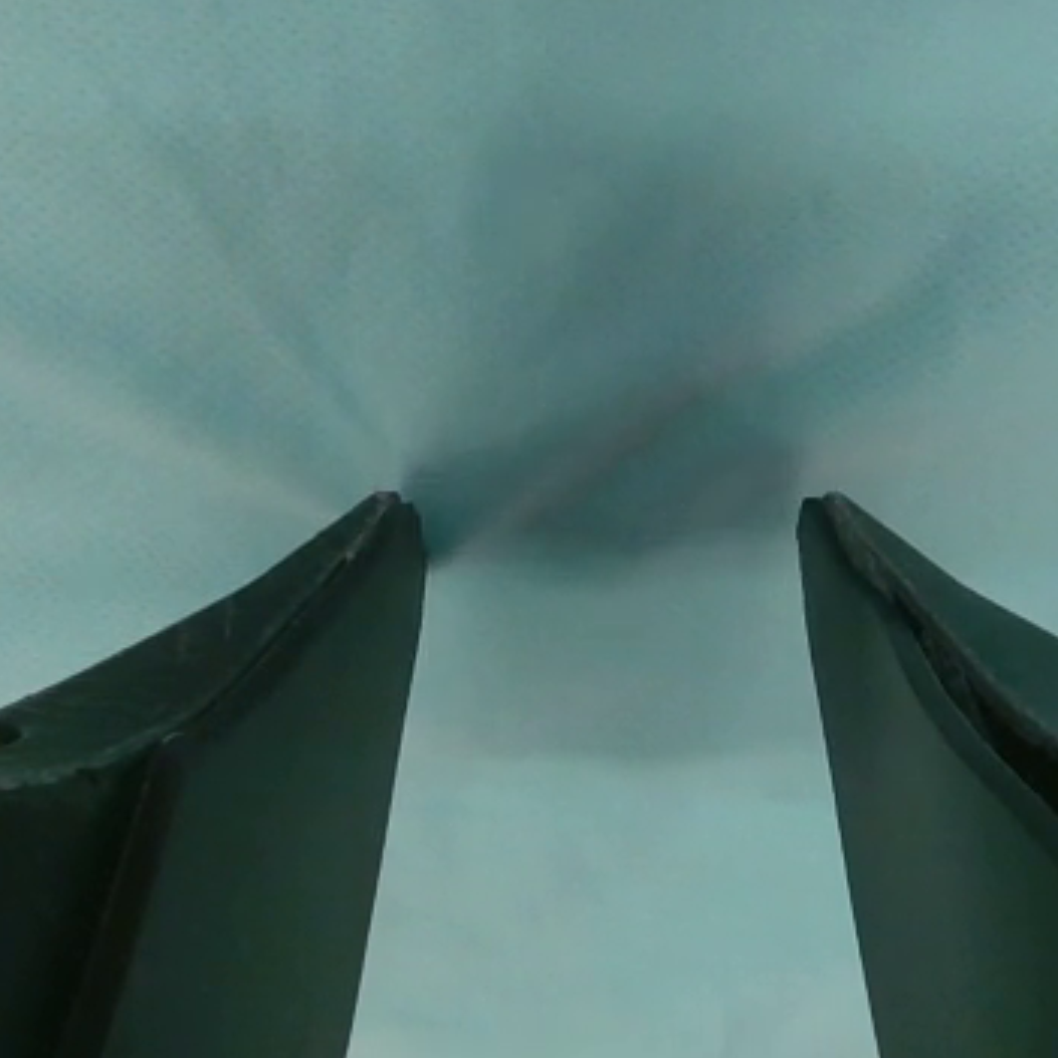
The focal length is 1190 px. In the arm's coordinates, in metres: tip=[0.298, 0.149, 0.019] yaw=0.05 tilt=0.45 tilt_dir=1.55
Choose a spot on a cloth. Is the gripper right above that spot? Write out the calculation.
Cloth: at (604, 94)
Where the gripper would land: (604, 480)
Offset right in the image ≈ 0.000 m
Offset up in the image ≈ 0.052 m
Image right, in the arm's axes = (cos(yaw), sin(yaw)) = (cos(0.05), sin(0.05)) = (0.999, 0.050)
Image up, in the arm's axes = (-sin(yaw), cos(yaw)) = (-0.050, 0.999)
Move = offset right × image right + offset up × image up = 0.000 × (0.999, 0.050) + 0.052 × (-0.050, 0.999) = (-0.003, 0.052) m
Target = tip + move = (0.298, 0.149) + (-0.003, 0.052) = (0.295, 0.201) m
Length of the move = √((-0.003)² + 0.052²) = 0.052 m
Lined up (within 0.02 m)? 0.052 ≥ 0.02, so no
